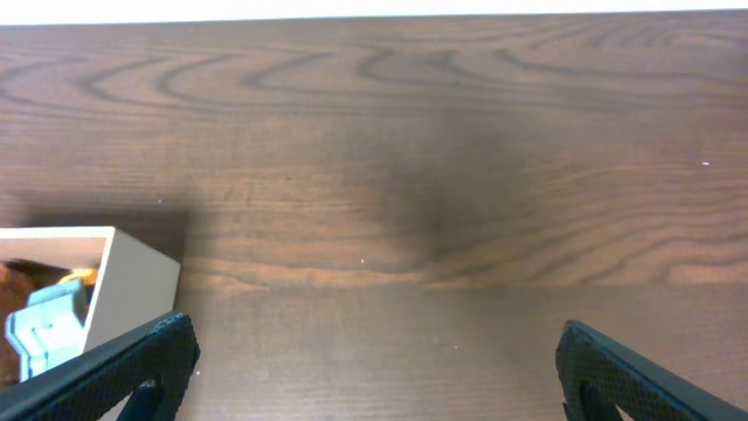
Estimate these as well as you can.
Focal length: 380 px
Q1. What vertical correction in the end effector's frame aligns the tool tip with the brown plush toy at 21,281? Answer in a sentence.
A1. You'd move 0.112 m down.

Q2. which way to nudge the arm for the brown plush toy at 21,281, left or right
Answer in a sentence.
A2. That's left.

